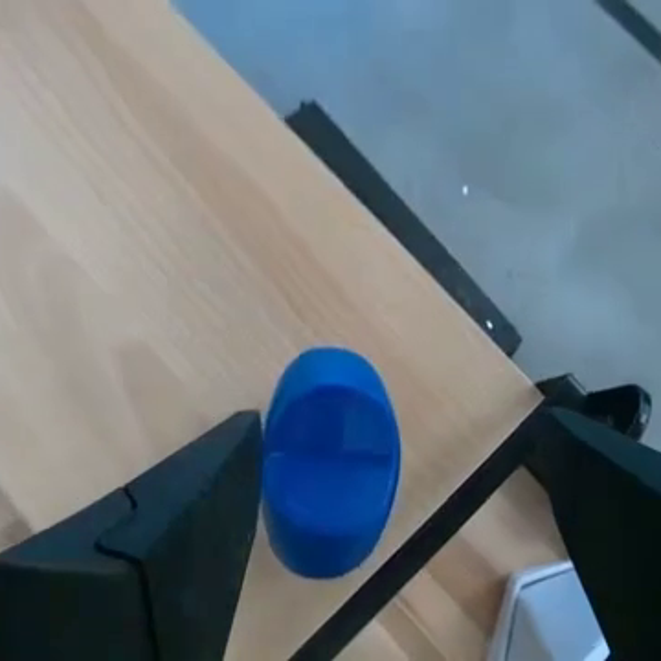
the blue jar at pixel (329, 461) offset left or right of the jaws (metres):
left: 0.018
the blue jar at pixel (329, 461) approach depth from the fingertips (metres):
0.046
